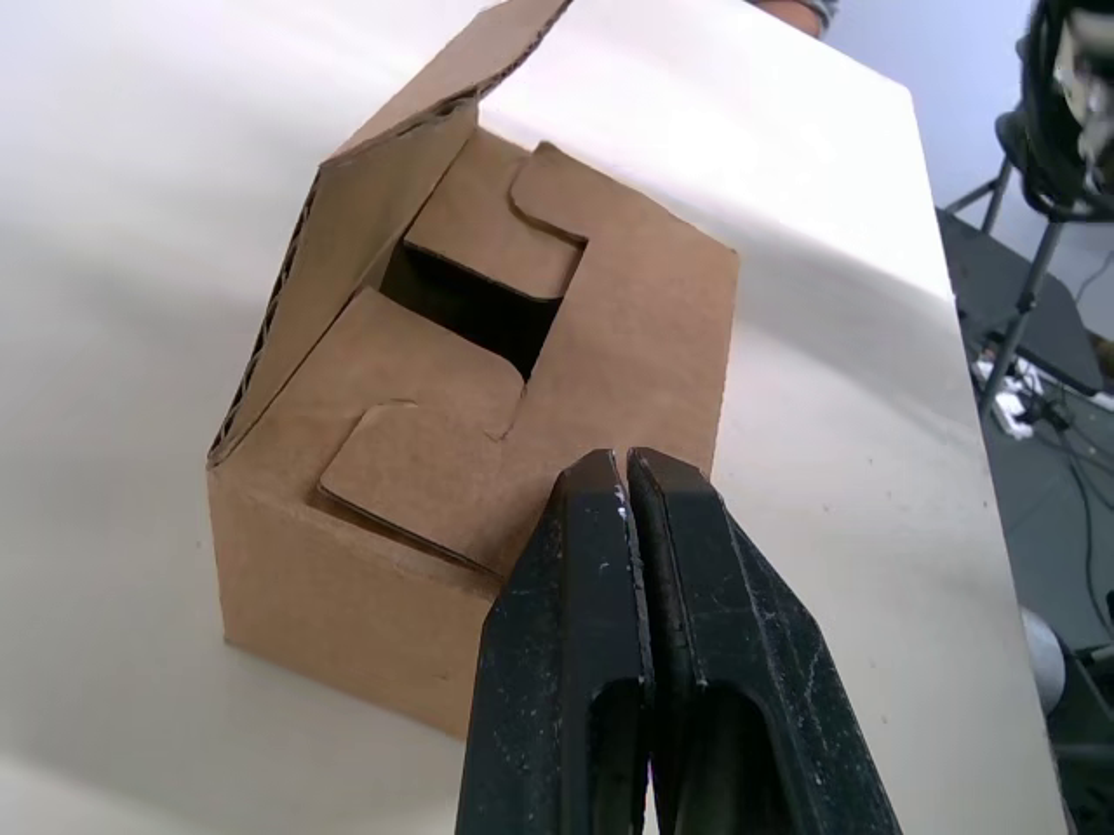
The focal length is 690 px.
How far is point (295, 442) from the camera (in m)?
0.091
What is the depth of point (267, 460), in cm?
8.9
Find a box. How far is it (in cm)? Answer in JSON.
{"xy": [489, 313], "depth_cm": 12.9}
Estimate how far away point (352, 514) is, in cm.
8.9
